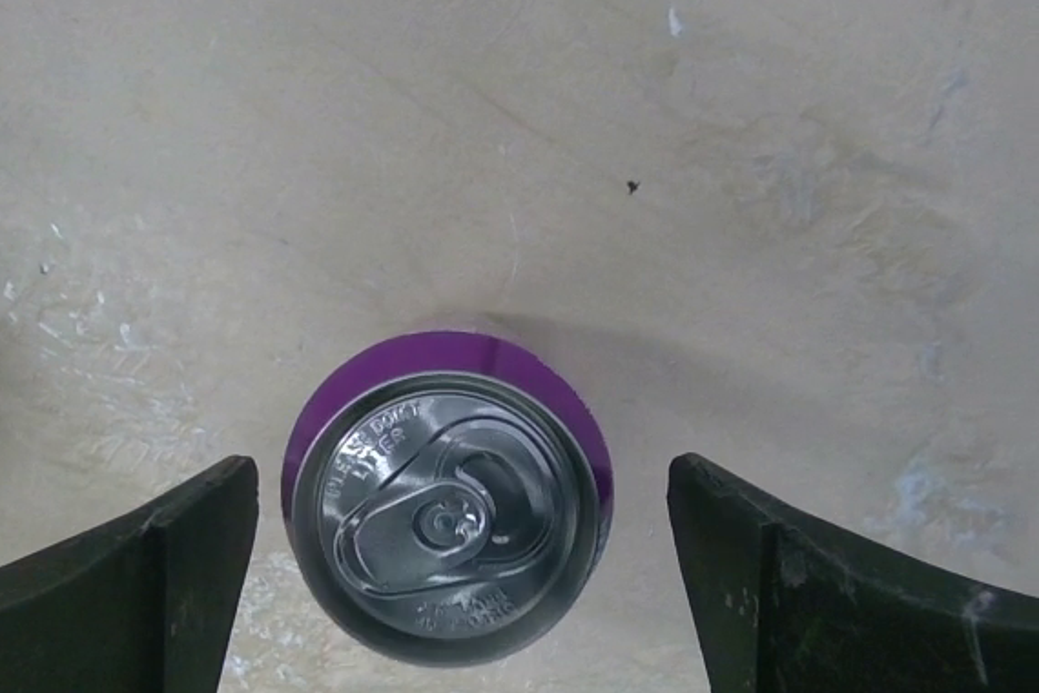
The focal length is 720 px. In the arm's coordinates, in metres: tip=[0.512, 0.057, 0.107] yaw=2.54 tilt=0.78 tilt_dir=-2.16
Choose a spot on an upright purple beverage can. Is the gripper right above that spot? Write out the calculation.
Upright purple beverage can: at (449, 515)
Spot straight below the gripper: (462, 468)
Error right in the picture ≈ -0.002 m
Error up in the picture ≈ -0.004 m
Picture right, in the arm's axes = (cos(yaw), sin(yaw)) = (cos(2.54), sin(2.54)) = (-0.824, 0.566)
Picture up, in the arm's axes = (-sin(yaw), cos(yaw)) = (-0.566, -0.824)
Move = error right × picture right + error up × picture up = -0.002 × (-0.824, 0.566) + (-0.004) × (-0.566, -0.824) = (0.004, 0.002) m
New position = tip + move = (0.512, 0.057) + (0.004, 0.002) = (0.516, 0.059) m
Length of the move = √(0.004² + 0.002²) = 0.004 m
Lined up (within 0.02 m)? 0.004 < 0.02, so yes
